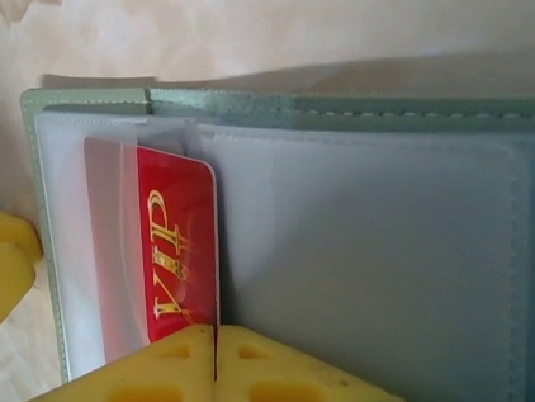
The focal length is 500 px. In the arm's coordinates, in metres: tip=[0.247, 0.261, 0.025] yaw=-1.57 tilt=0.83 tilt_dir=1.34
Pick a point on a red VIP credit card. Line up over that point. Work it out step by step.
Red VIP credit card: at (183, 247)
Going straight down, the gripper lands at: (250, 332)
Gap right in the image ≈ -0.016 m
Gap up in the image ≈ 0.015 m
Image right, in the arm's axes = (cos(yaw), sin(yaw)) = (cos(-1.57), sin(-1.57)) = (0.001, -1.000)
Image up, in the arm's axes = (-sin(yaw), cos(yaw)) = (1.000, 0.001)
Move = gap right × image right + gap up × image up = -0.016 × (0.001, -1.000) + 0.015 × (1.000, 0.001) = (0.015, 0.016) m
New position = tip + move = (0.247, 0.261) + (0.015, 0.016) = (0.262, 0.277) m
Length of the move = √(0.015² + 0.016²) = 0.022 m
Already lined up (within 0.02 m)? 0.022 ≥ 0.02, so no
